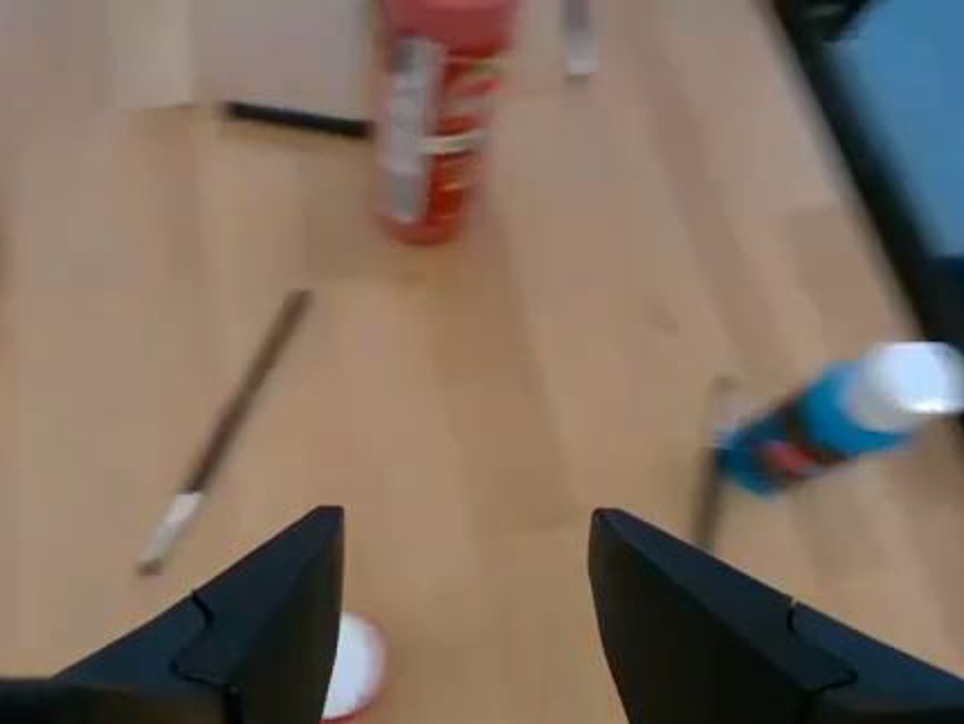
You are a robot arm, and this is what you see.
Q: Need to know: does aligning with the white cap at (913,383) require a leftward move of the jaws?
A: no
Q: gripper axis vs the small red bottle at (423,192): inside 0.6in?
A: no
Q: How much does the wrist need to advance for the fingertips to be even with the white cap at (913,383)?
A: I'd say 12.3cm.
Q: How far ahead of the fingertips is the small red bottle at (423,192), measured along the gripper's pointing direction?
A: Still 22.8cm.
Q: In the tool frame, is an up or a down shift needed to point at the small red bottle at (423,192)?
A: Shift up.
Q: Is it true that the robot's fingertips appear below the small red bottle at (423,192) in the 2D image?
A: Yes.
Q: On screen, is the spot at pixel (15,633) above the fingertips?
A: No.
